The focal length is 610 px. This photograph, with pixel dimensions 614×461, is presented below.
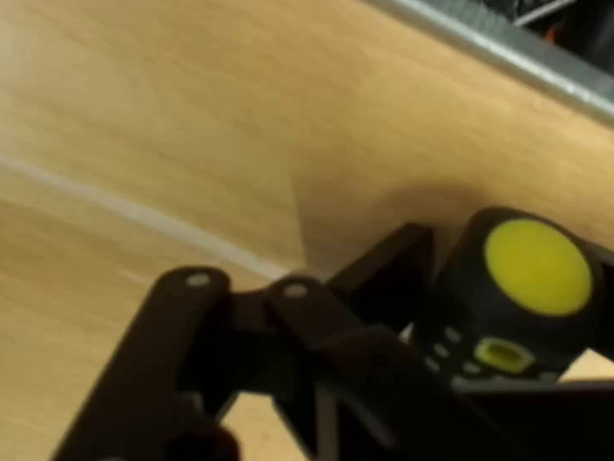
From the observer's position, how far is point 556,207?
0.146 meters

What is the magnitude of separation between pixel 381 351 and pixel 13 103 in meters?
0.102

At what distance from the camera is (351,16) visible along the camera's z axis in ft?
0.408

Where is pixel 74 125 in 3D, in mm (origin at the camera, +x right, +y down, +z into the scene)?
(-52, -24, 146)

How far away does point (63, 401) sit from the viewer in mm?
201

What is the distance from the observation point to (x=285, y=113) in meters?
0.139

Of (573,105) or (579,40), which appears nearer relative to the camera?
(573,105)

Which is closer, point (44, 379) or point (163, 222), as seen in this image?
point (163, 222)

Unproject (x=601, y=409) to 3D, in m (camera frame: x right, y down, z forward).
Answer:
(0.044, 0.027, 0.088)

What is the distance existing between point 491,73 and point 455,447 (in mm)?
83

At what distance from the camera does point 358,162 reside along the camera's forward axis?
0.474 ft

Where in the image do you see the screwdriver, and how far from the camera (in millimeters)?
[538, 266], 133 millimeters

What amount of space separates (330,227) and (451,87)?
4.7cm

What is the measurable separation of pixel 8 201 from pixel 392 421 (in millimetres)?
119

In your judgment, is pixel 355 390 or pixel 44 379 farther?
pixel 44 379

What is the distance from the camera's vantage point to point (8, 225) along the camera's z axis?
0.164m

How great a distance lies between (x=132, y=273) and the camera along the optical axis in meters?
0.170

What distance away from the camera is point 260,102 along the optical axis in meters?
0.138
